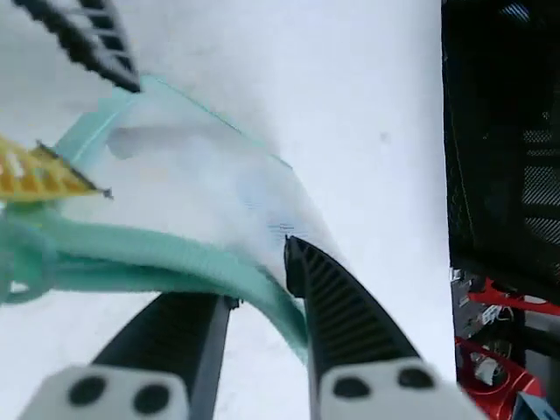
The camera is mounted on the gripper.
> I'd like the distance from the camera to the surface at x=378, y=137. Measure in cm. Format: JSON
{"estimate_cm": 43.1}
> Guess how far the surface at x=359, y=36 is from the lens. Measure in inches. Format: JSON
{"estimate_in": 16.1}
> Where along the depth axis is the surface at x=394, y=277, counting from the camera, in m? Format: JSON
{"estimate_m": 0.449}
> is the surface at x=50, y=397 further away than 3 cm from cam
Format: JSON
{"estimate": true}
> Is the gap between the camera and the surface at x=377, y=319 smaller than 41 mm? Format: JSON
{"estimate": false}
